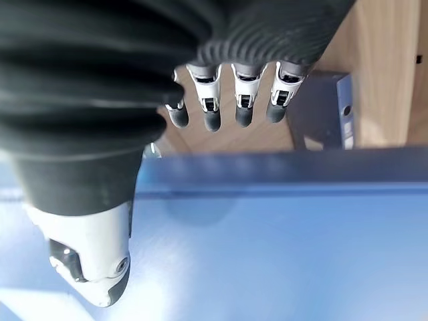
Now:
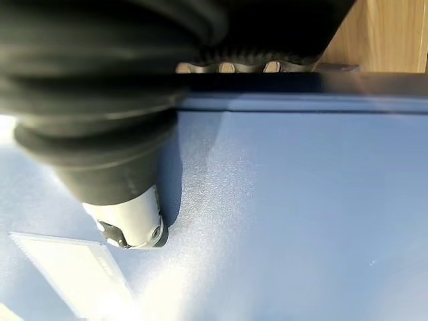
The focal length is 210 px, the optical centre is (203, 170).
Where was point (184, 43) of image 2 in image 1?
on the gripper
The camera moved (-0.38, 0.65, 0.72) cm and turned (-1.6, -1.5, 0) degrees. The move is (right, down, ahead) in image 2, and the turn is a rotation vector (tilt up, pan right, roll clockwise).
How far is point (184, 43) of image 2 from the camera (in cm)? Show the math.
Same point in image 1: it moves with the camera, so can't triangulate
Depth by eye ≈ 5.4 cm
